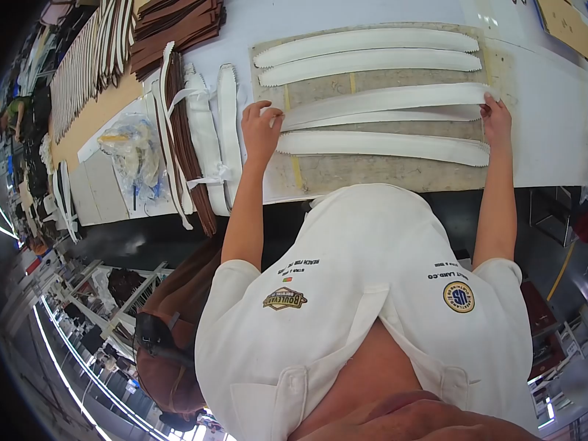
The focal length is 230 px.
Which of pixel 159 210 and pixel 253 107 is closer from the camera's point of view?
pixel 253 107

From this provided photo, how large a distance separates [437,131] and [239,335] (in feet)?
1.89

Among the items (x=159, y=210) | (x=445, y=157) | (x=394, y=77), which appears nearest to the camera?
(x=394, y=77)

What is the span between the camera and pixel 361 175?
1.804ft

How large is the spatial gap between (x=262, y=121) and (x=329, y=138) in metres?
0.17

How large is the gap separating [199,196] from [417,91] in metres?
0.64

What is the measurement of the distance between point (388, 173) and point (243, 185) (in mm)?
351

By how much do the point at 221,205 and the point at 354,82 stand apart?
49.3 centimetres

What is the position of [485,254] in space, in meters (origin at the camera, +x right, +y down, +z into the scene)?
(0.333, 0.064, 0.291)

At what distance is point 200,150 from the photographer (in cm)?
57.5

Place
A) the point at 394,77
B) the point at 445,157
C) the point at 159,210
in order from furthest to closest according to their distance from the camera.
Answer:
the point at 159,210
the point at 445,157
the point at 394,77

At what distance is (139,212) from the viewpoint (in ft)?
2.58

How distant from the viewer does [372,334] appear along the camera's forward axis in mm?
185

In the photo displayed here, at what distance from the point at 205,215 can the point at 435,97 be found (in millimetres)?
691

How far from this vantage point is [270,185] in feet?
2.02

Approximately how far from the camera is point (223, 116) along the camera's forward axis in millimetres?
528

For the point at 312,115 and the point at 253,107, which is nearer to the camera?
the point at 253,107

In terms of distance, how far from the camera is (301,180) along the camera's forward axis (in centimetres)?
58.9

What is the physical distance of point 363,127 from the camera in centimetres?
48.7

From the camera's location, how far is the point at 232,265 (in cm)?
36.0

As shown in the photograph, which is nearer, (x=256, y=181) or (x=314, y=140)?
(x=256, y=181)

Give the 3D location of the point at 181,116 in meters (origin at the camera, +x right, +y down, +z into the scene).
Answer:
(-0.320, -0.280, 0.523)

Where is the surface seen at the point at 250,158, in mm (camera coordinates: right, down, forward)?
(-92, -128, 458)
